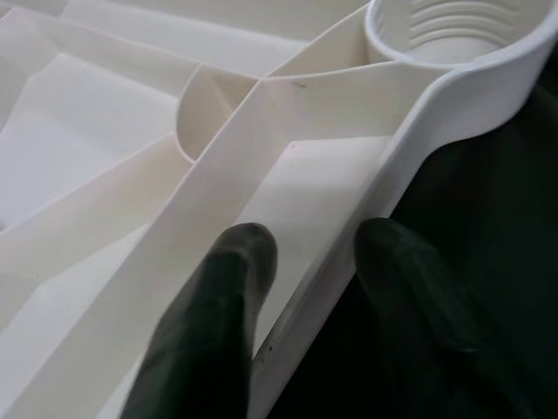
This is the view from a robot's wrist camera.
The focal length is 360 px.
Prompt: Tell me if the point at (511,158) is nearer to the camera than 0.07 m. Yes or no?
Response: no

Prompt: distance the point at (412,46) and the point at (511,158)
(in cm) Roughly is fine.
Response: 6 cm

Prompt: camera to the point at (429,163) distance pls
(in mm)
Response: 139 mm

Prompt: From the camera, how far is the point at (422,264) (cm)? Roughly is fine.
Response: 7 cm

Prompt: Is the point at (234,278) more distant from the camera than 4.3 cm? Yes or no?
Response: yes

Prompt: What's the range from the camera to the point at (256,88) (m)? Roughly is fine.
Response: 0.15 m

